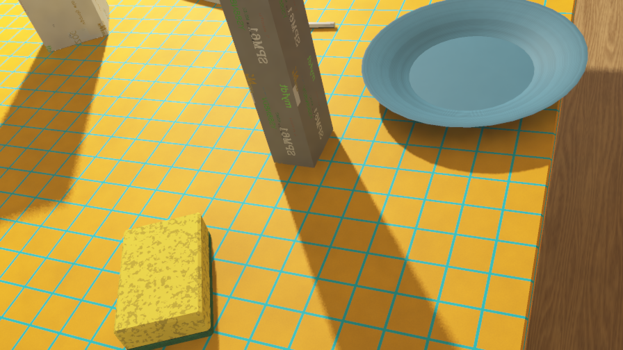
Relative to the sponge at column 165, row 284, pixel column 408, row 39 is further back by 7 inches.
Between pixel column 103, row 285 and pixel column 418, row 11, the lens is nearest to pixel column 103, row 285.
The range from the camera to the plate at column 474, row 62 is 22 inches.
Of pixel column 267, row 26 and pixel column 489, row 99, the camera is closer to pixel column 267, row 26.
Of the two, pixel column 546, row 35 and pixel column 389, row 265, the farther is pixel column 546, row 35.
